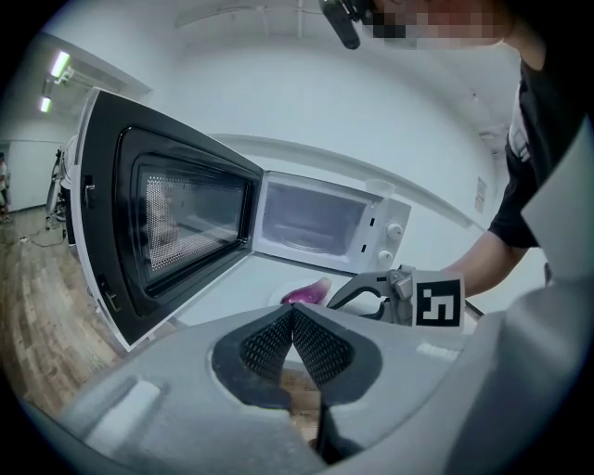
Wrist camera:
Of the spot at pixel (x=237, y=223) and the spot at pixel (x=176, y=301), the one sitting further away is the spot at pixel (x=237, y=223).
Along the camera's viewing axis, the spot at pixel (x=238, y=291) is 10 inches out.
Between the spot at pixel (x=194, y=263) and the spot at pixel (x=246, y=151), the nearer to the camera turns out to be the spot at pixel (x=194, y=263).
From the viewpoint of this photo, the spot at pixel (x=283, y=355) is 3 inches away.
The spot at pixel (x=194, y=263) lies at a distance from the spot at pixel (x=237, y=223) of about 6 inches.
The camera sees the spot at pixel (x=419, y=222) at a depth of 58 inches.
